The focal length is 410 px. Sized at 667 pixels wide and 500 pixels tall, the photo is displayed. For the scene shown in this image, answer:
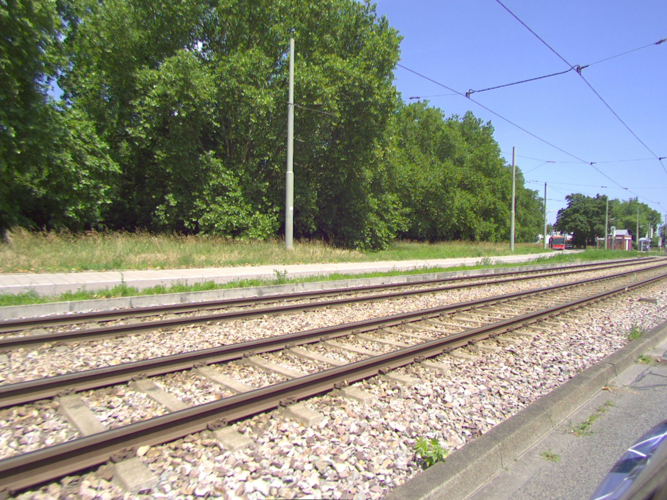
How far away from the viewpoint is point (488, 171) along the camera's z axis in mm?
71068

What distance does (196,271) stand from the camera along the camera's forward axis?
12.4 metres

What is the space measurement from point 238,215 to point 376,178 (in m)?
14.5

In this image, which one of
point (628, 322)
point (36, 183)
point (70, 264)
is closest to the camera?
point (628, 322)

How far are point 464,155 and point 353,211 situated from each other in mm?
43894

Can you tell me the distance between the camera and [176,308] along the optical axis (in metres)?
7.38

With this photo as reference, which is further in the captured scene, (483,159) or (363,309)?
(483,159)

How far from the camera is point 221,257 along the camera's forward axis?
50.6ft

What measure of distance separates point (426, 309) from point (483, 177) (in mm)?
56799

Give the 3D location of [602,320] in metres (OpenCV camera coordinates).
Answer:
(4.73, 1.20, 7.61)

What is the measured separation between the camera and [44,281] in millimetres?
9086

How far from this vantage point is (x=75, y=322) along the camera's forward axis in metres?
6.22

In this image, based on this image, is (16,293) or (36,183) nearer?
(16,293)

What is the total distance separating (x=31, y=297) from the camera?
6.78 metres

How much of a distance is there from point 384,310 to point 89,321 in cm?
506

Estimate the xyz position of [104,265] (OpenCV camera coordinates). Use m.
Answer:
(-6.69, 0.43, 11.71)

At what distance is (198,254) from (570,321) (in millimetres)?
11772

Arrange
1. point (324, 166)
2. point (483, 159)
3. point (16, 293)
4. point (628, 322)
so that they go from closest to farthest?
point (16, 293)
point (628, 322)
point (324, 166)
point (483, 159)

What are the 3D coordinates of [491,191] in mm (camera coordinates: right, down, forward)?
(24510, -8723, 65833)

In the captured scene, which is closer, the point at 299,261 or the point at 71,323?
the point at 71,323

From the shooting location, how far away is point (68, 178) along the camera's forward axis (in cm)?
1793

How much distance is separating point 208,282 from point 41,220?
22.7 meters

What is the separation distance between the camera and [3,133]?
13.4m
